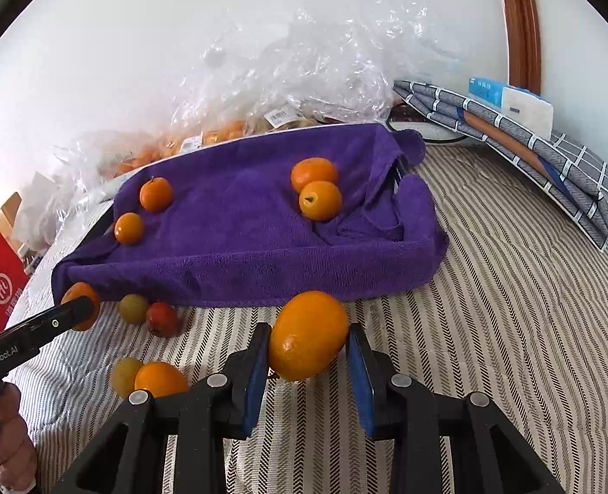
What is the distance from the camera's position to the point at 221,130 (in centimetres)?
37.5

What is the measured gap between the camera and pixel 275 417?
0.108 meters

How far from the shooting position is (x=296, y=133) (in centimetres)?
28.7

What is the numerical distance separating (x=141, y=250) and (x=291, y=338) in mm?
207

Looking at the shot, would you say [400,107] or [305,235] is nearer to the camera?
[305,235]

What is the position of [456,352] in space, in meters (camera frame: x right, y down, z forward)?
(0.079, 0.054, 0.113)

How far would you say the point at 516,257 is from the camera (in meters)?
0.146

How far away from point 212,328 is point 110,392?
0.094 m

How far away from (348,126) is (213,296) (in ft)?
0.746

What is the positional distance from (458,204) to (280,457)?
224mm

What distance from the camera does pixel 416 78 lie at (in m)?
0.261

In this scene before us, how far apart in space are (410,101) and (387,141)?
0.420 feet

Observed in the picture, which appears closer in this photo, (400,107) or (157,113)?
(400,107)

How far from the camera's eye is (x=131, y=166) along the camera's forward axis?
392 mm

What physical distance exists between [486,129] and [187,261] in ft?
0.978

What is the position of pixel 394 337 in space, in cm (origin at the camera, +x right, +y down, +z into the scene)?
(4.8, 4.7, 12.9)

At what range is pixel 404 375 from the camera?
75 millimetres

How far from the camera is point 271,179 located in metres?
0.260

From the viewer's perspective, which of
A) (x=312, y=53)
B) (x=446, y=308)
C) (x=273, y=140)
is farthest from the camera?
(x=312, y=53)

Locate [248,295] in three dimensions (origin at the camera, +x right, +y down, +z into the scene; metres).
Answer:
(-0.033, 0.029, 0.154)

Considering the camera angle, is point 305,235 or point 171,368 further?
point 305,235

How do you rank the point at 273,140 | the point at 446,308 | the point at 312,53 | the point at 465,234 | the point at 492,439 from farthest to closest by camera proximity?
the point at 312,53 → the point at 273,140 → the point at 465,234 → the point at 446,308 → the point at 492,439

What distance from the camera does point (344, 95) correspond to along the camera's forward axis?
304 millimetres
